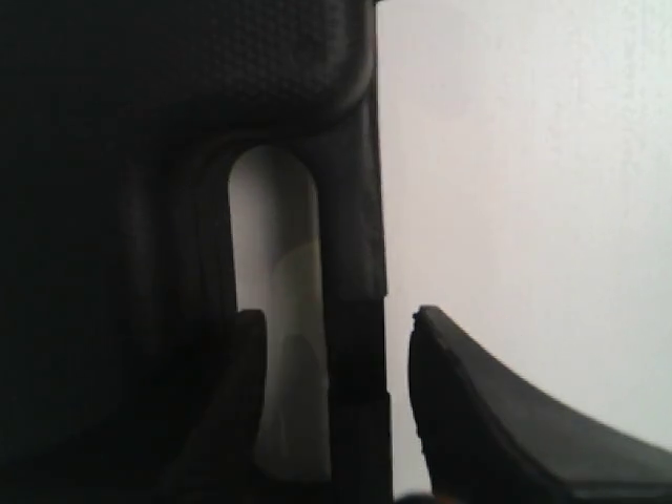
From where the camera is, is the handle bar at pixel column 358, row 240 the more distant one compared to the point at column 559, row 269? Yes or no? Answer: No.
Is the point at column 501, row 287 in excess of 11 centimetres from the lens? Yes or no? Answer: Yes.
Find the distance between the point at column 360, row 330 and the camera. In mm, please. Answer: Depth: 108 millimetres.
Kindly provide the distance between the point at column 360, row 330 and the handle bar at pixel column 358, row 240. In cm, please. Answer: Around 2.0 centimetres, point to point.
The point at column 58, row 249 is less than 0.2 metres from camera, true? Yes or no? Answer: Yes.
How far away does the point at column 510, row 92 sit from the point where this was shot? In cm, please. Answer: It's about 13.2 centimetres away.
